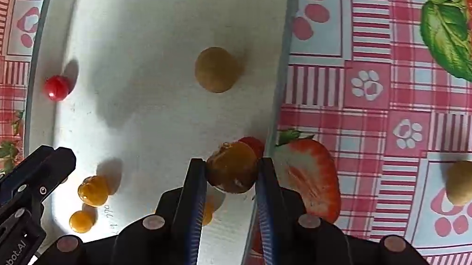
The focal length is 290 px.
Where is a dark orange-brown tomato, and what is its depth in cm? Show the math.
Pixel: (232, 167)
Edges: (206, 167), (256, 167)
Span in pixels = 256 − 206 = 50 px
True span ≈ 2.1 cm
Depth = focal length × true span / span in pixels = 290 × 2.1 / 50 = 12.2 cm
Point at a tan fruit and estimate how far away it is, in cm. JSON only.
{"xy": [463, 182], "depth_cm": 11.9}
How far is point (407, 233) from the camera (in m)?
0.14
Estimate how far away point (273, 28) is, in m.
0.17
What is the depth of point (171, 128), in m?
0.19
